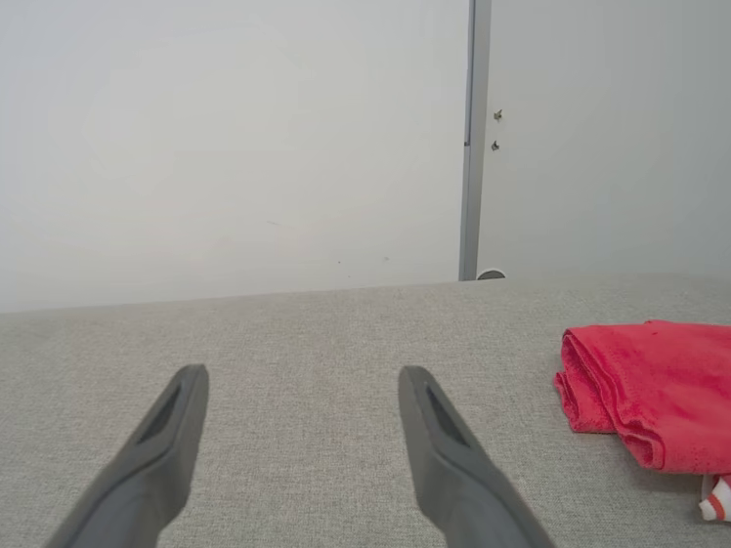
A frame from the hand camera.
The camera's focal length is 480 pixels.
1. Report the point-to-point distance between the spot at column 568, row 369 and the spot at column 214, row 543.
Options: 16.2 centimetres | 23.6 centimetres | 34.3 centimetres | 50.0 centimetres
23.6 centimetres
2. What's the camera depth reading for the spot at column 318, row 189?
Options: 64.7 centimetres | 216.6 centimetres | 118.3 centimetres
64.7 centimetres
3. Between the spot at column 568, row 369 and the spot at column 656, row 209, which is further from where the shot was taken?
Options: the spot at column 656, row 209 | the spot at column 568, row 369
the spot at column 656, row 209
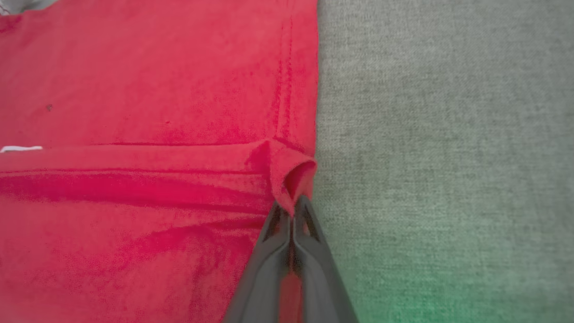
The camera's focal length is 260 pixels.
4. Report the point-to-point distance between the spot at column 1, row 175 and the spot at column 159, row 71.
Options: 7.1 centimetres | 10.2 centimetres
10.2 centimetres
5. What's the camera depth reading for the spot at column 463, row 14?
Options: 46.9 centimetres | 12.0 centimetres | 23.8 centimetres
12.0 centimetres
